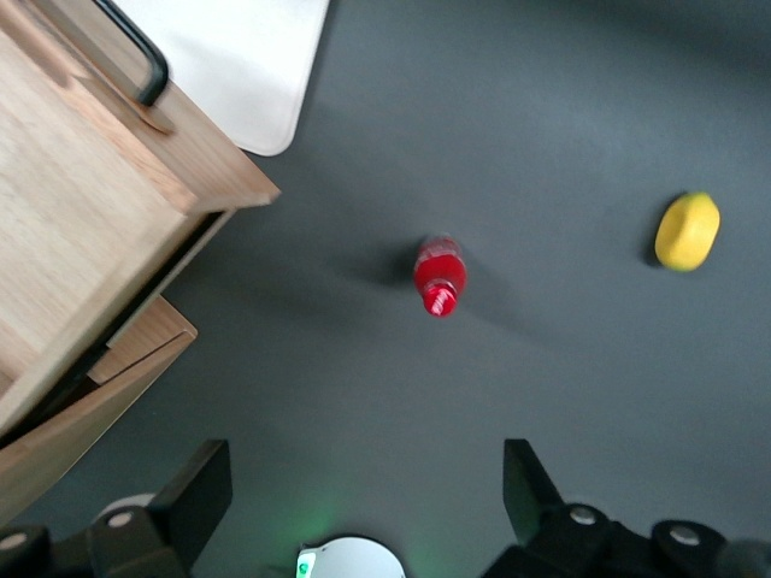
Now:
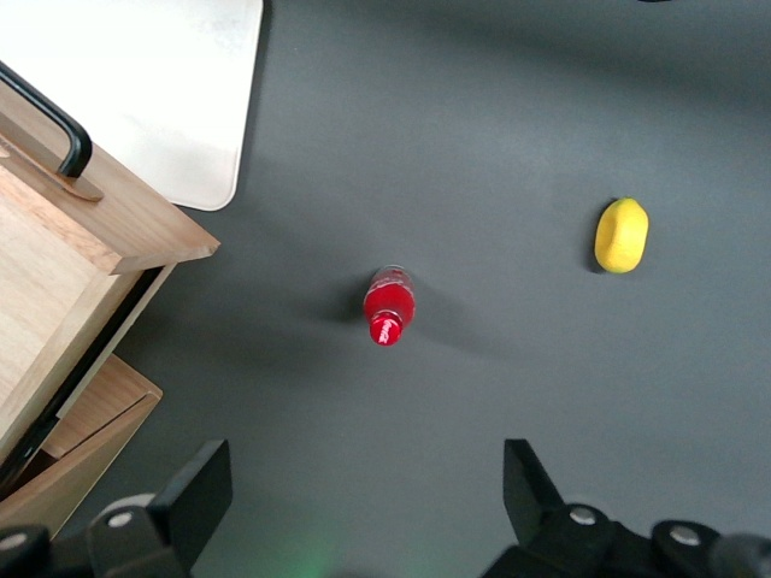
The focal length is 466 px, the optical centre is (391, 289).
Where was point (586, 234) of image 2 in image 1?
[648, 225]
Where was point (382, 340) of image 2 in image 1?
[435, 310]
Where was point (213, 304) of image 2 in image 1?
[257, 250]
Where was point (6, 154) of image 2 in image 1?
[87, 75]
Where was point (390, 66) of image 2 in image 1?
[470, 22]
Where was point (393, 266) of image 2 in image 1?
[444, 235]
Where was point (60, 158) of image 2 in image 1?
[135, 84]
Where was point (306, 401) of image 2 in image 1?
[338, 358]
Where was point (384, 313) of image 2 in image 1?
[440, 283]
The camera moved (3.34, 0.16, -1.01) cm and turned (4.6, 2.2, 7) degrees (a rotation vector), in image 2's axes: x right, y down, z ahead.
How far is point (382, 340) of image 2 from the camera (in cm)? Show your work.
Match in image 1: (435, 310)
Lens distortion: small
With the camera's turn undone = (435, 310) rotated by (-4.6, -2.2, -7) degrees = (422, 343)
Shift in x = 422 - 382 = 40 px
Pixels from centre = 422 - 391 = 31 px
Depth = (focal length * move right - pixels from centre * move ahead) / shift = (466 * 3.34 - 31 * (-1.01)) / 40 = (1556.44 - (-31.31)) / 40 = 1587.75 / 40 = 39.7 cm
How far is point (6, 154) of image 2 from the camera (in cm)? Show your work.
Match in image 1: (87, 75)
Lens distortion: small
With the camera's turn undone = (87, 75) rotated by (-4.6, -2.2, -7) degrees = (49, 153)
Shift in x = 49 - 6 = 43 px
Pixels from centre = 49 - 391 = -342 px
Depth = (focal length * move right - pixels from centre * move ahead) / shift = (466 * 3.34 - (-342) * (-1.01)) / 43 = (1556.44 - 345.42) / 43 = 1211.02 / 43 = 28.2 cm
